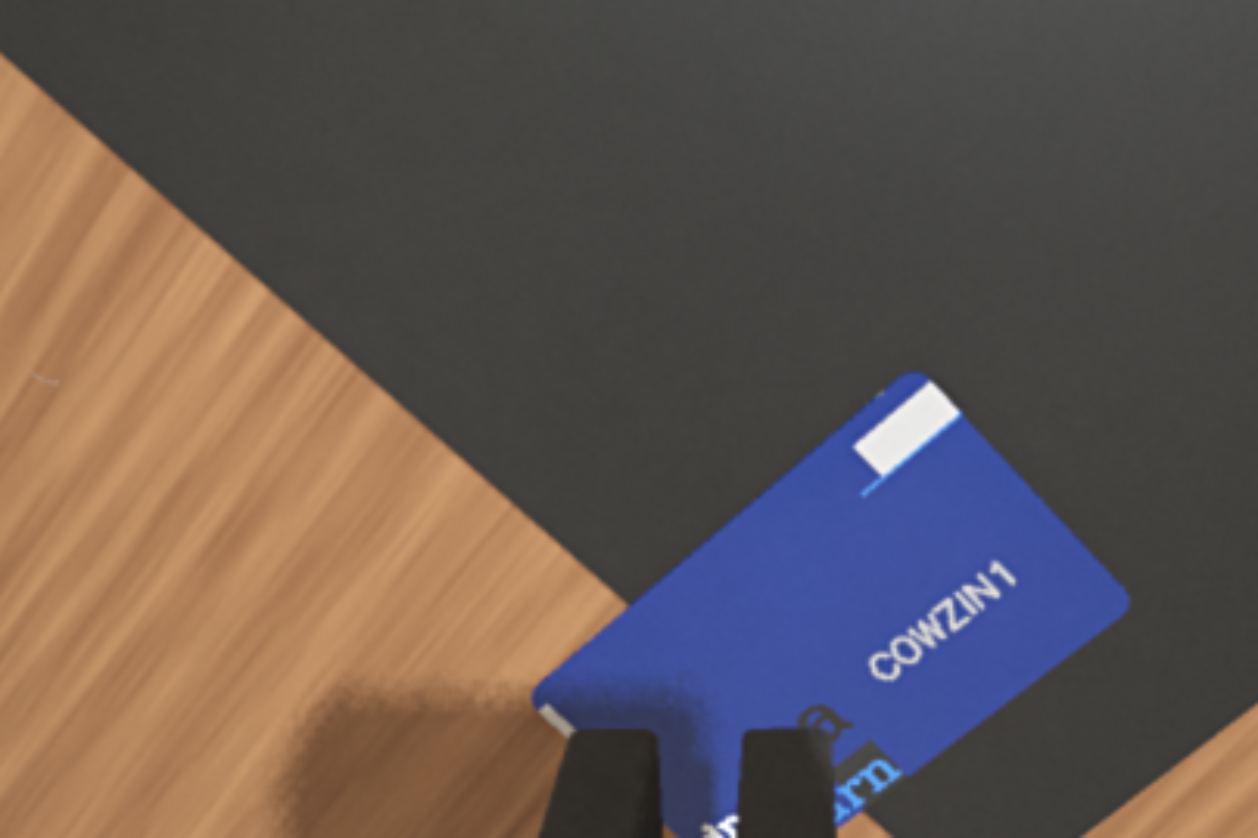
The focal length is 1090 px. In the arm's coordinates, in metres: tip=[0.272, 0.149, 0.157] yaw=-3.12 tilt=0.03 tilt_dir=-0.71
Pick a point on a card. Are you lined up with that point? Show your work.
Card: pixel (845, 618)
Going straight down, the gripper lands at: (742, 549)
Error right in the image ≈ 0.017 m
Error up in the image ≈ -0.012 m
Image right, in the arm's axes = (cos(yaw), sin(yaw)) = (cos(-3.12), sin(-3.12)) = (-1.000, -0.022)
Image up, in the arm's axes = (-sin(yaw), cos(yaw)) = (0.022, -1.000)
Move = error right · image right + error up · image up = 0.017 · (-1.000, -0.022) + (-0.012) · (0.022, -1.000) = (-0.017, 0.012) m
Goal = tip + move = (0.272, 0.149) + (-0.017, 0.012) = (0.255, 0.161) m
Length of the move = √((-0.017)² + 0.012²) = 0.021 m
Lined up (within 0.02 m)? 0.021 ≥ 0.02, so no
